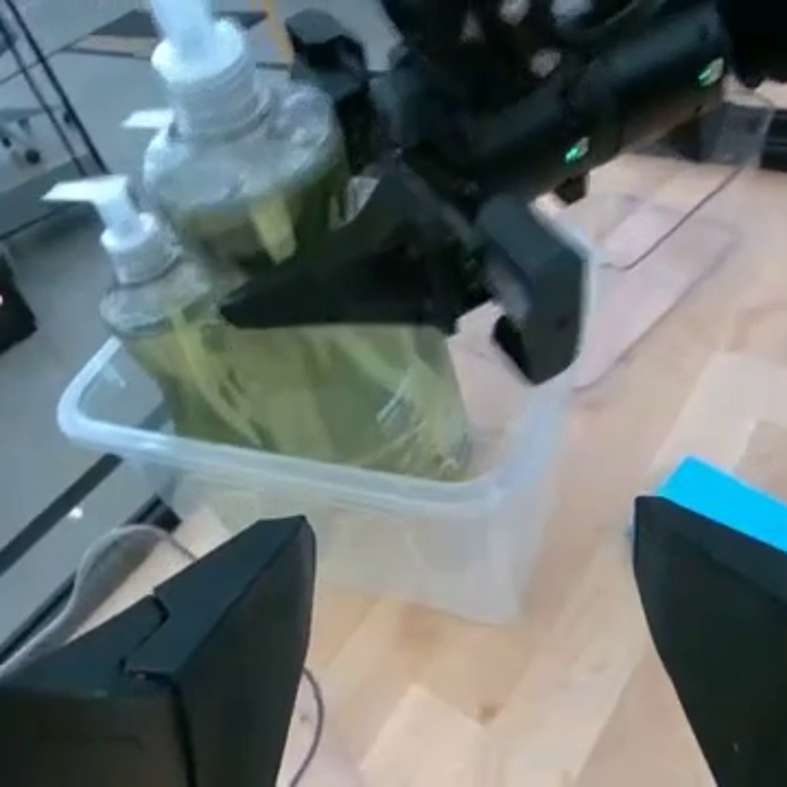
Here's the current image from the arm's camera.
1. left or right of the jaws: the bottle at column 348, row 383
left
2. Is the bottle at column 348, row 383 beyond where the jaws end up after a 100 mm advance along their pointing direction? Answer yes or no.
yes
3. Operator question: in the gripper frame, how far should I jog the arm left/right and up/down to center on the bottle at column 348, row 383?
36 mm left, 51 mm down
